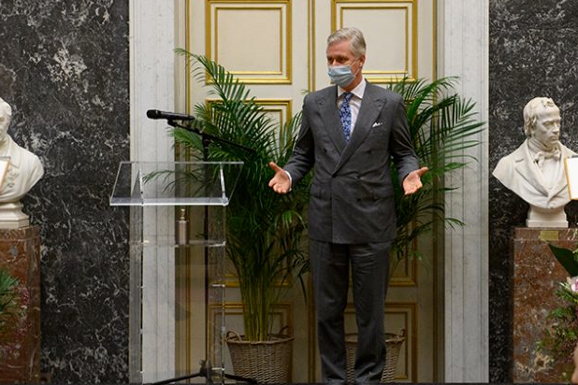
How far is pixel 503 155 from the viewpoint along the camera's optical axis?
638 cm

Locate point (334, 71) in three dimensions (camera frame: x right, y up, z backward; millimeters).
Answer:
(213, 567, -5253)

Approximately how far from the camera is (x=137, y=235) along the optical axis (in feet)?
16.6

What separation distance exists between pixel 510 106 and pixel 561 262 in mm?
1902

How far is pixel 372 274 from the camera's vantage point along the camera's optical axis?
5335 mm

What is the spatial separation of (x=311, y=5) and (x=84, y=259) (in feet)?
6.61

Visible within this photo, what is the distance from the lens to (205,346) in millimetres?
5054

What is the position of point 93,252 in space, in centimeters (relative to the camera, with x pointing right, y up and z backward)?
(-113, -35, -656)

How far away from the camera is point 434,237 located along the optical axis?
22.1 feet

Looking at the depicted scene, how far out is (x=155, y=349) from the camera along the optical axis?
4.99m

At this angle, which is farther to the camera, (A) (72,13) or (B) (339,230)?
(A) (72,13)

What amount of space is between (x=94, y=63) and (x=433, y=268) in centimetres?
235

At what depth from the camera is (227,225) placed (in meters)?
6.29

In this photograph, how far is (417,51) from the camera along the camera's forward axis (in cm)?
671

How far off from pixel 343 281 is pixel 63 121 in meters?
2.12

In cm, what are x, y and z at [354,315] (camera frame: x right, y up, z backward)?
(39, -73, -667)

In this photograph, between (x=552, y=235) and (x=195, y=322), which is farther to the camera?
(x=552, y=235)

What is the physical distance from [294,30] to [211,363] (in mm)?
2454

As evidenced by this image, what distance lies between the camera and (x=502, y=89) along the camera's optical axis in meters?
6.38

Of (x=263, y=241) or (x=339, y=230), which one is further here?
(x=263, y=241)

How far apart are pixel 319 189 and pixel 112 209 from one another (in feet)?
5.54
